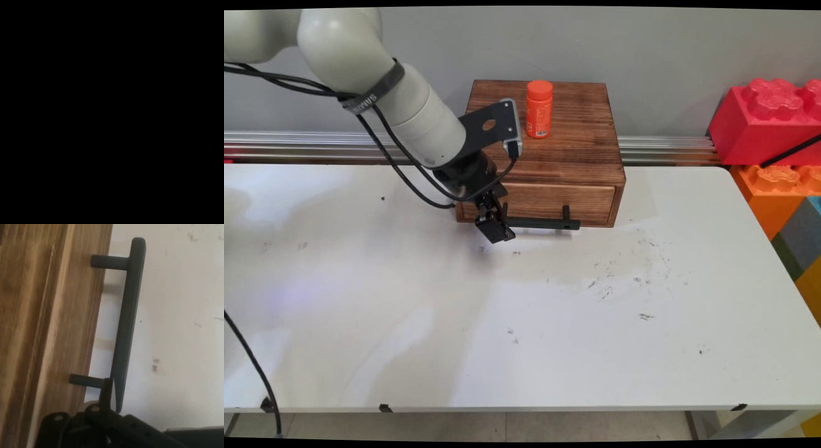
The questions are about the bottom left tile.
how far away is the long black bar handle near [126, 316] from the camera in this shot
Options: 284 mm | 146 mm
284 mm
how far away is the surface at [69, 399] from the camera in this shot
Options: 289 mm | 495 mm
289 mm
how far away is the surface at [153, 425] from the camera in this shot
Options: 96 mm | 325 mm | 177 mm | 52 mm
325 mm
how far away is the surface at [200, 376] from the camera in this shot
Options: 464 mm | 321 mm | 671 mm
321 mm
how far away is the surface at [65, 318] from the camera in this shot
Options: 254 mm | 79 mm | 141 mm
254 mm
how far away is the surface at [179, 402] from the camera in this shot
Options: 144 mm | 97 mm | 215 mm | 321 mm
321 mm
